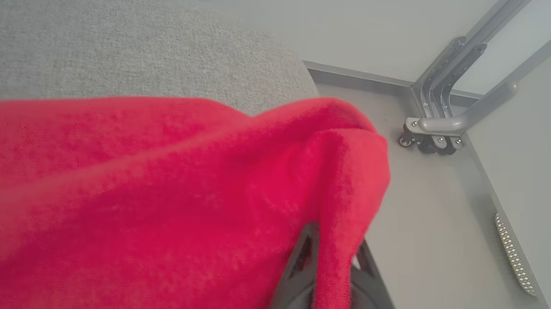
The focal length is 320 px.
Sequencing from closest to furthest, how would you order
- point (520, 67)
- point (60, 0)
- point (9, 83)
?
1. point (9, 83)
2. point (60, 0)
3. point (520, 67)

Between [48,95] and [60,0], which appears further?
[60,0]

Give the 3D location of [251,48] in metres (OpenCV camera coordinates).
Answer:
(-0.018, -0.086, 0.267)

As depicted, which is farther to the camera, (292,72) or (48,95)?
(292,72)

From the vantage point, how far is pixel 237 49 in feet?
0.85

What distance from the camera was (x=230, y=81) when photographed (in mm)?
235

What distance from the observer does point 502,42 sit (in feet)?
2.00

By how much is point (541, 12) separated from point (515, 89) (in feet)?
0.49

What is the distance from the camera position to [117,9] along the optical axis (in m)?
0.24

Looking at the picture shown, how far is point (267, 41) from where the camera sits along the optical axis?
11.14 inches

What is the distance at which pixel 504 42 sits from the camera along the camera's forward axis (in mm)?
605

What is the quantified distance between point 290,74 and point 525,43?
0.59m

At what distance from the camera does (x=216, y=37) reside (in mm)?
259

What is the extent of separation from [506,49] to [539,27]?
7.2 centimetres

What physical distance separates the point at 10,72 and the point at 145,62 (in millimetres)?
68

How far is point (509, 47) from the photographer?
1.958 ft

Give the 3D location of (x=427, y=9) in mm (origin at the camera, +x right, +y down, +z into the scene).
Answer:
(299, -288, 598)
